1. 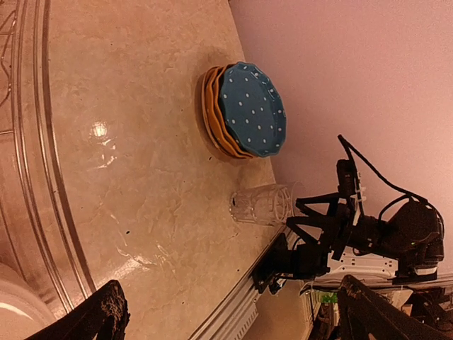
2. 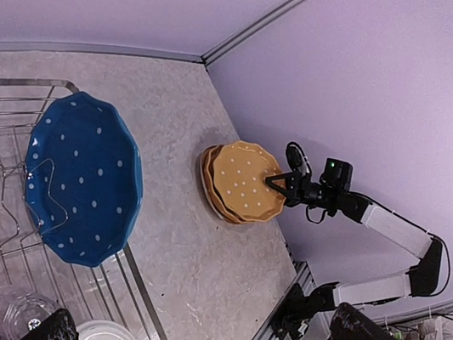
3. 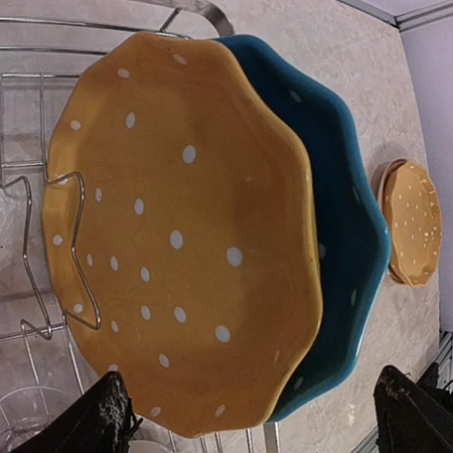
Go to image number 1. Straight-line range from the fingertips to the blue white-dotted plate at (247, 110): 42cm.
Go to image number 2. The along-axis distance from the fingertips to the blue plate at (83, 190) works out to 22cm.
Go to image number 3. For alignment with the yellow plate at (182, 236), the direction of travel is left.
